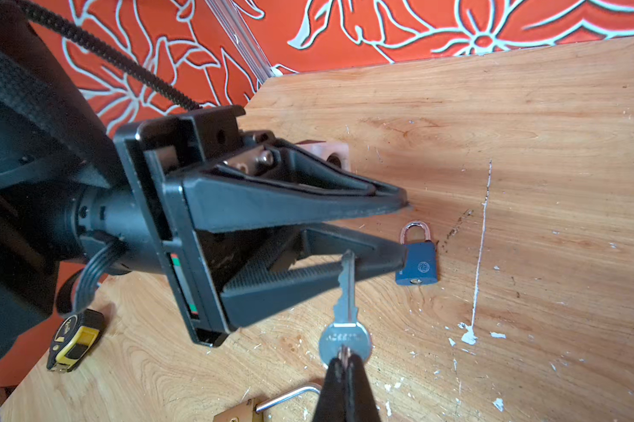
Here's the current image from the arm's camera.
the yellow tape measure width, estimated (metres): 0.053
foreground pick, the small blue padlock vs the yellow tape measure: small blue padlock
distance between the yellow tape measure at [75, 343] and the small blue padlock at [418, 263] (metres): 0.465
